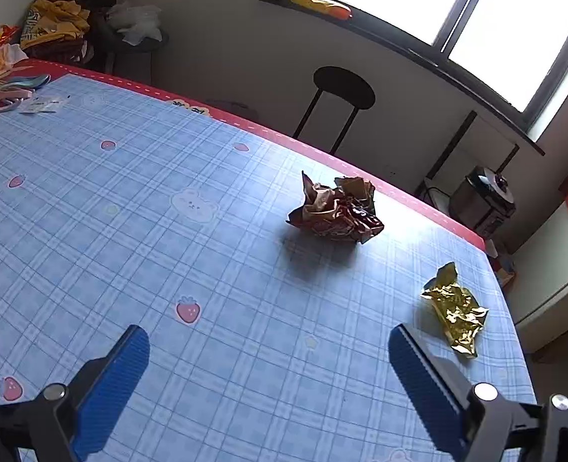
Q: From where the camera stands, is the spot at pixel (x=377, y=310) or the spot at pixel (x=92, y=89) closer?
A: The spot at pixel (x=377, y=310)
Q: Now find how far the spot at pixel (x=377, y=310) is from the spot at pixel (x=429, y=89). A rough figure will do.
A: 117 cm
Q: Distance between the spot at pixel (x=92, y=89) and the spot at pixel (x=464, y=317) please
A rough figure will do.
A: 82 cm
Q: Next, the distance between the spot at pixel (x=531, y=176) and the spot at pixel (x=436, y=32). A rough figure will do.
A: 93 cm
